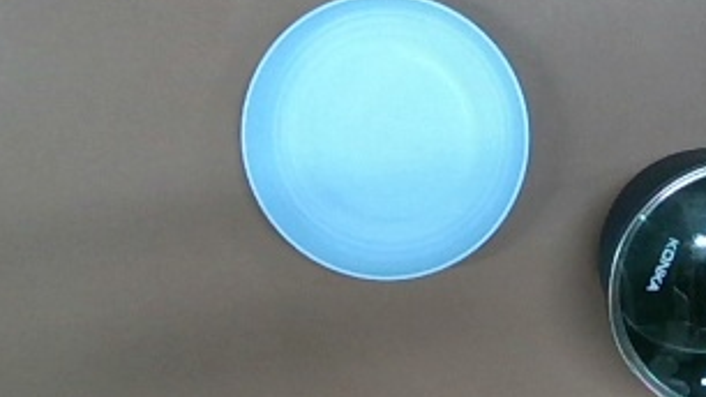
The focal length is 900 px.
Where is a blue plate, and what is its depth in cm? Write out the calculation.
Location: (388, 135)
Endpoints: (241, 136), (529, 136)
Size in pixels = 529 - 241 = 288 px
Physical size ≈ 20.1 cm
Depth = focal length * physical size / size in pixels = 900 * 20.1 / 288 = 62.8 cm
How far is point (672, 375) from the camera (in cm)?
57.1
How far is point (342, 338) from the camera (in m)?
0.665
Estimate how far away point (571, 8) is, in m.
0.627
